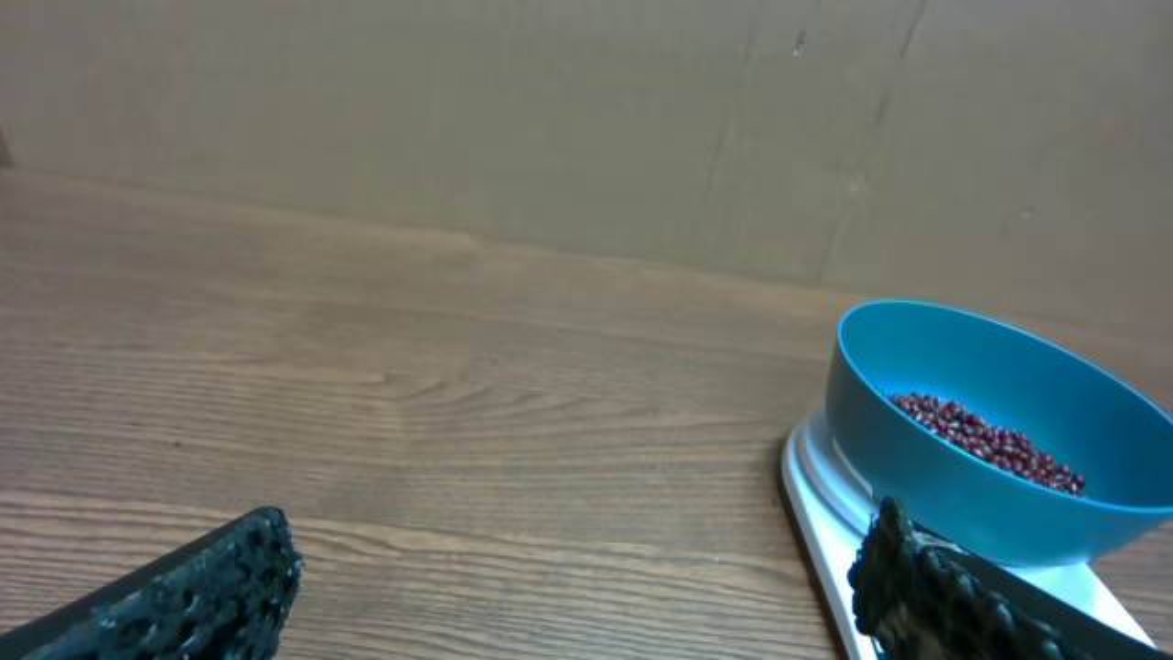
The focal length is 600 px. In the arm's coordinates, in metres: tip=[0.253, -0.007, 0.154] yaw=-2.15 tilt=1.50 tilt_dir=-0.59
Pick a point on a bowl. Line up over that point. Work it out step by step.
Bowl: at (1001, 431)
Where the gripper would land: below the picture
Gap right in the picture ≈ 0.273 m
Gap up in the picture ≈ 0.212 m
Picture right, in the arm's axes = (cos(yaw), sin(yaw)) = (cos(-2.15), sin(-2.15)) = (-0.547, -0.837)
Picture up, in the arm's axes = (-sin(yaw), cos(yaw)) = (0.837, -0.547)
Move = gap right * picture right + gap up * picture up = 0.273 * (-0.547, -0.837) + 0.212 * (0.837, -0.547) = (0.028, -0.344) m
New position = tip + move = (0.253, -0.007) + (0.028, -0.344) = (0.281, -0.351) m
Distance to move = sqrt(0.028^2 + (-0.344)^2) = 0.345 m
Lined up to begin with (within 0.02 m)? 0.345 >= 0.02, so no
